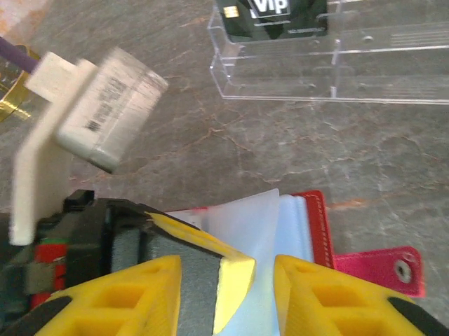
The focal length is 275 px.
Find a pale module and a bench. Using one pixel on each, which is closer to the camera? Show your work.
Pale module: at (105, 111), depth ≈ 9.7 cm
Bench: at (210, 154), depth ≈ 23.4 cm
Depths: 9.7 < 23.4
Closer to the camera: pale module
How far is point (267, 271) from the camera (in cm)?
16.7
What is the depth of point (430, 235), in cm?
15.3
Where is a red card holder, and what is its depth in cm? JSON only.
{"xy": [316, 217], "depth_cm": 17.3}
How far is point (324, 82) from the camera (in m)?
0.219
